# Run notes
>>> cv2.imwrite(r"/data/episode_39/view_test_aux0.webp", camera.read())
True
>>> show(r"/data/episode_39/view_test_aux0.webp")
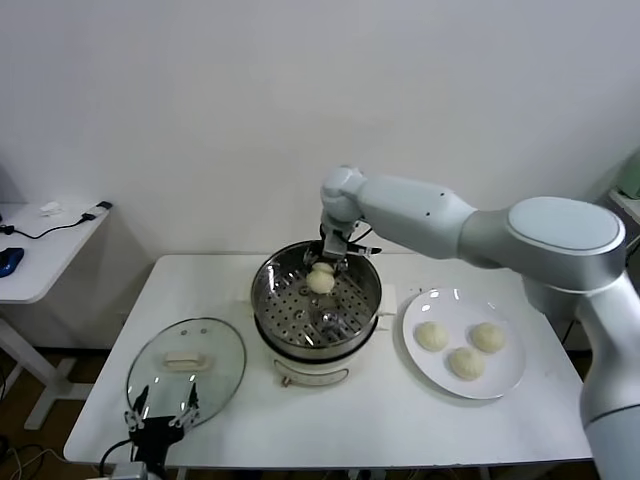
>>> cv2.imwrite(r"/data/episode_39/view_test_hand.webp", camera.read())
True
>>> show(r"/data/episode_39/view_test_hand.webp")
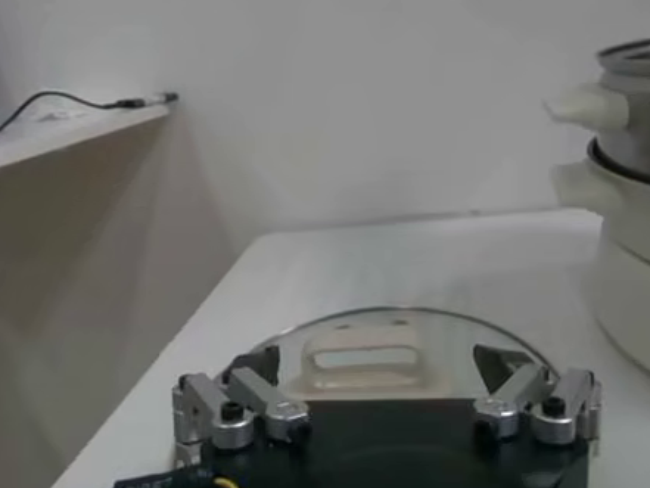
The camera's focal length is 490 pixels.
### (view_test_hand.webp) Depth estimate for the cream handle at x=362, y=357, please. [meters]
The cream handle at x=362, y=357 has a depth from the camera of 0.33 metres.

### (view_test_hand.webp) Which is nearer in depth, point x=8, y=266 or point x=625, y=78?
In the depth comparison of point x=8, y=266 and point x=625, y=78, the closer one is point x=625, y=78.

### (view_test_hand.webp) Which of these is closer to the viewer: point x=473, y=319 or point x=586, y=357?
Checking point x=473, y=319 against point x=586, y=357, the one with less depth is point x=586, y=357.

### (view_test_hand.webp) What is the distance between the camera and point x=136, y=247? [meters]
Seen from the camera, point x=136, y=247 lies at a depth of 0.81 metres.

